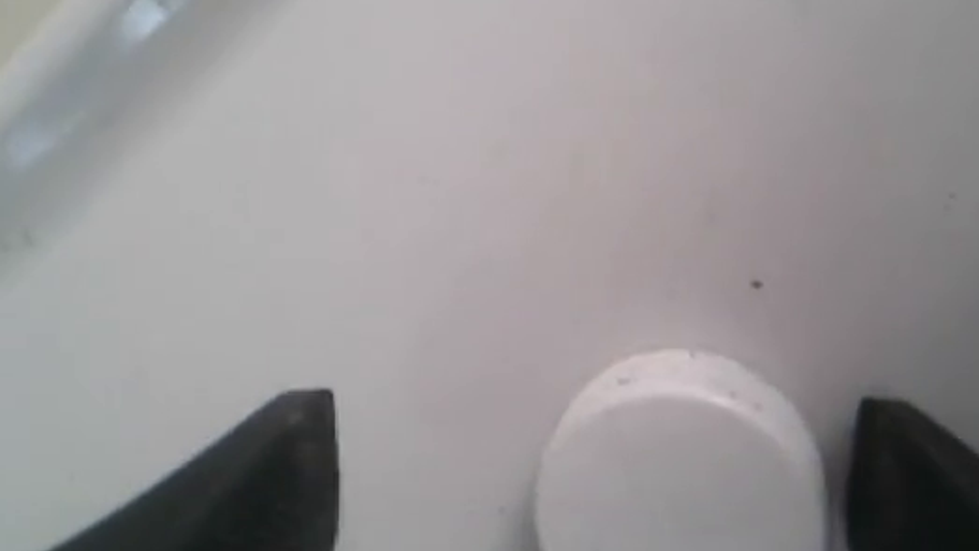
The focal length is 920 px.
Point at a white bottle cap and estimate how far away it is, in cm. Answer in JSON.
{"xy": [678, 508], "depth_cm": 12.7}
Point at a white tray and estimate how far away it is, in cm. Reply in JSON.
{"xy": [564, 90], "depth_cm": 13.2}
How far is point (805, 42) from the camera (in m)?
0.123
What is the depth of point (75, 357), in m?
0.160
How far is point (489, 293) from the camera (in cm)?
14.1
